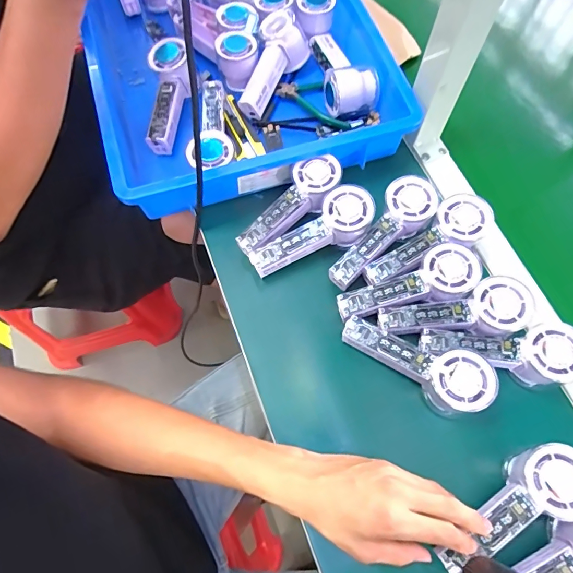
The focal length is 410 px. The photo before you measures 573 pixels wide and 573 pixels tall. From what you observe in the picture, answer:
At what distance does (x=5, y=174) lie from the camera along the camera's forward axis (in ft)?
1.33

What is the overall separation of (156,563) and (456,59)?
1.965 ft

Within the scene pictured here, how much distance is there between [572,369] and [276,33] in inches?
20.98

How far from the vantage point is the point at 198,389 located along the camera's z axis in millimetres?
606

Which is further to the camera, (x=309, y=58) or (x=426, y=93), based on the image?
(x=309, y=58)

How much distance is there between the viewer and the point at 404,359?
0.41m

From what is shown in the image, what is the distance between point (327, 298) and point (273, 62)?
13.53 inches

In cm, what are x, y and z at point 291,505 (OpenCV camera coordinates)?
(0.5, 19.2, 36.2)

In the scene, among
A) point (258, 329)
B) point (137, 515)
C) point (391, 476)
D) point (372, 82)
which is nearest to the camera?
point (391, 476)

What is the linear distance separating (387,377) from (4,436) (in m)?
0.35

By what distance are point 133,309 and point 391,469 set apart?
35.30 inches

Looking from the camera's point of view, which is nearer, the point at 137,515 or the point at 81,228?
the point at 137,515

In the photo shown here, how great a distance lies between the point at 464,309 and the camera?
1.402ft

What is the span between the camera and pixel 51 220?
2.026 ft

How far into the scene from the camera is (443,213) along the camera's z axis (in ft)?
1.50

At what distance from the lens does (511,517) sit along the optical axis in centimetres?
35.5

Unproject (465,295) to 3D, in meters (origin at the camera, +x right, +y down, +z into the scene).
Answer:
(0.186, 0.010, 0.431)

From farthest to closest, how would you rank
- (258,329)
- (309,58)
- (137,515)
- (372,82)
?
(309,58), (372,82), (258,329), (137,515)

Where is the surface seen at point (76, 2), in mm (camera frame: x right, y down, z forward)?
(-204, -276, 402)

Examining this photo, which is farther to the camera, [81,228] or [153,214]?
[81,228]

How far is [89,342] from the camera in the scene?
111.5cm

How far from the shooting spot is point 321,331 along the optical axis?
0.47 meters

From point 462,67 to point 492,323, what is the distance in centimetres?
28.3
